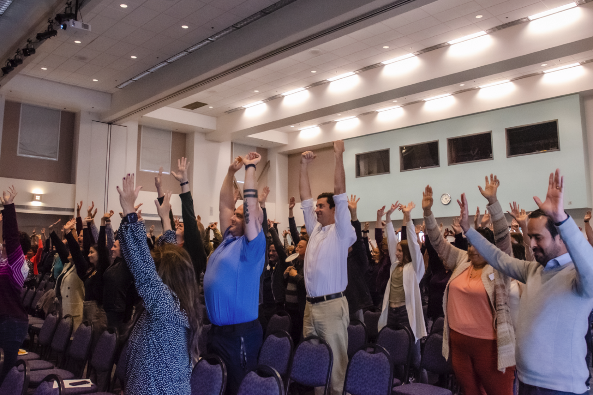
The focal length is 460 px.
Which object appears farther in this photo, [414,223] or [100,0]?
[414,223]

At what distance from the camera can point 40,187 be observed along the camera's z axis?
1148cm

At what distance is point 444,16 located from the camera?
775cm

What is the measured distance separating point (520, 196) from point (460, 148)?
6.15 ft

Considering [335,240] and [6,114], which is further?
[6,114]

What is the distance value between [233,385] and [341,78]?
28.8 ft

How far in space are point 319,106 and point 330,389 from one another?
26.8ft

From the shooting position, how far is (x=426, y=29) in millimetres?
8148

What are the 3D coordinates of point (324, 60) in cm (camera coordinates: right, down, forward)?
(58, -281, 943)

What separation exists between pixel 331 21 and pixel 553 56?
3.88 m

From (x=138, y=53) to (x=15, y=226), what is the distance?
6.94m

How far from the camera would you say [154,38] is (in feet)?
28.0

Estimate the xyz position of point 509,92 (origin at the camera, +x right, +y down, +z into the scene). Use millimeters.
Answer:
(4831, -2377, 10430)

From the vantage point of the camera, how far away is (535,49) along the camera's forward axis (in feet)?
24.6

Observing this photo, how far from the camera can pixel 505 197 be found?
34.6ft

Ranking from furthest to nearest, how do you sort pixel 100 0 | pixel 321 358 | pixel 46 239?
pixel 46 239
pixel 100 0
pixel 321 358

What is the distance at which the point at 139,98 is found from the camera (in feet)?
34.8

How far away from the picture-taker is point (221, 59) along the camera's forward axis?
8484 millimetres

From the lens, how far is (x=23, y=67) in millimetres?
9055

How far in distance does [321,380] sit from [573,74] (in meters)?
9.52

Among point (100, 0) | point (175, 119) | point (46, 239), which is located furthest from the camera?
point (175, 119)

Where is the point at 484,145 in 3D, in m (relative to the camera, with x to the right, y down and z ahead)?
(4.50, -1.25, 11.02)

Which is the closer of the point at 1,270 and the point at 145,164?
the point at 1,270
